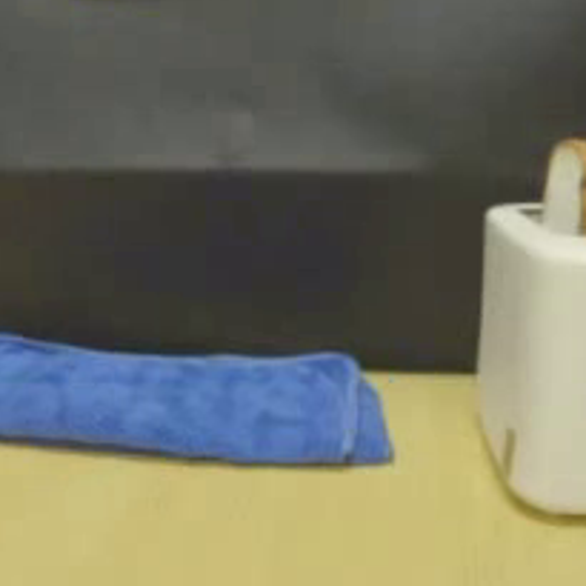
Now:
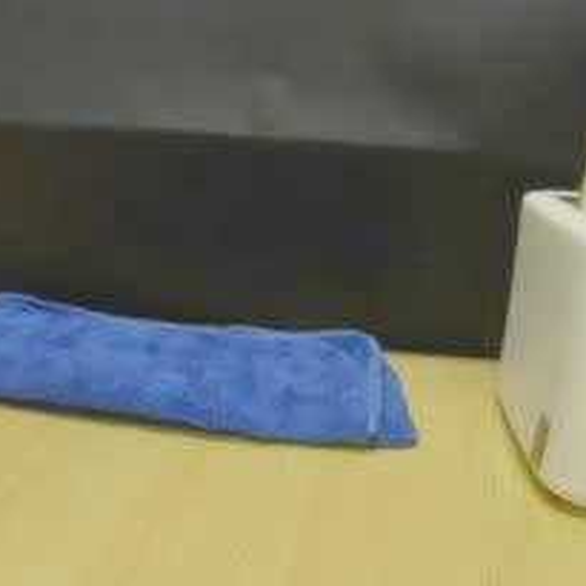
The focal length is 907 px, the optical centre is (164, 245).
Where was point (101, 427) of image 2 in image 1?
[87, 458]
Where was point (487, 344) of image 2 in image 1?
[463, 359]
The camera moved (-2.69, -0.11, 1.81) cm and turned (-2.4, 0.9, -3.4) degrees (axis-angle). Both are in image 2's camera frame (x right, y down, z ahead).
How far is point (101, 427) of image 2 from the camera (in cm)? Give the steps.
Same point in image 1: (87, 458)
Lens distortion: too large to triangulate
Estimated depth ≈ 54.7 cm
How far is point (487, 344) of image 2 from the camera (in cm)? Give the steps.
Same point in image 1: (463, 359)
Lens distortion: too large to triangulate
Estimated depth ≈ 66.1 cm
